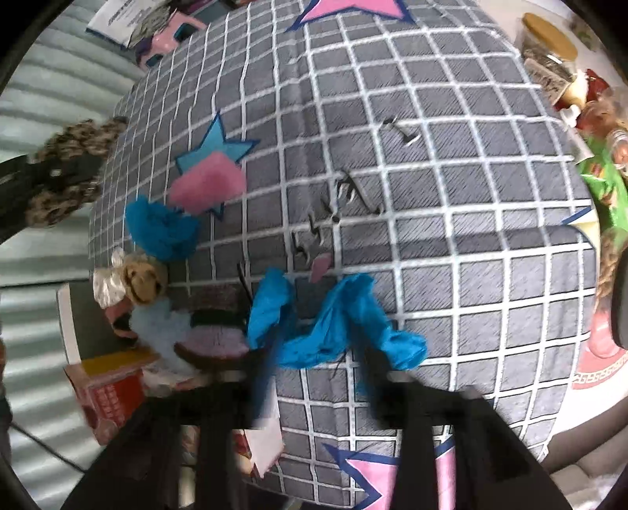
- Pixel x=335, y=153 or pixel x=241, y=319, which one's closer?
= pixel x=335, y=153
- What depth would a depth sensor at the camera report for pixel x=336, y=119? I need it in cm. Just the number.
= 14.2
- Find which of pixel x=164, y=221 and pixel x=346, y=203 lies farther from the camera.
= pixel x=164, y=221
